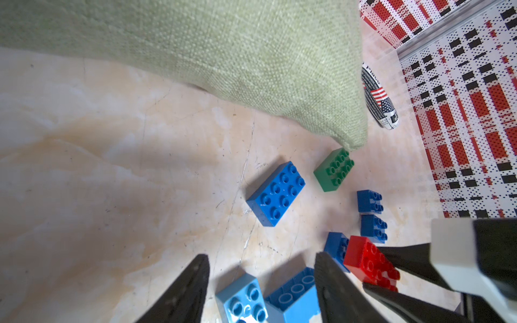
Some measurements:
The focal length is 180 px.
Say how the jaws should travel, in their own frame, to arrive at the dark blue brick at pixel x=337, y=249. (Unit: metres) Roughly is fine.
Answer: Right by 0.09 m, down by 0.10 m, forward by 0.09 m.
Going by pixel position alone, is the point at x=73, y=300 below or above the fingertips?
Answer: Below.
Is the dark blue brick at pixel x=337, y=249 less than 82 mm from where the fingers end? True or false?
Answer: False.
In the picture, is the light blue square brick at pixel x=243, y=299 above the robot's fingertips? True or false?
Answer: False.
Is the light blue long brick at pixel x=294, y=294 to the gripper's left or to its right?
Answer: Right.
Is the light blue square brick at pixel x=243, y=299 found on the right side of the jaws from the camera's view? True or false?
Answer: False.
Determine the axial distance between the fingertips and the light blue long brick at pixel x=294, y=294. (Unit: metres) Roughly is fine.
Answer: 0.04 m.
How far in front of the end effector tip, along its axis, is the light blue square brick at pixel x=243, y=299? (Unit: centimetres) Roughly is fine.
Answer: 2 cm.
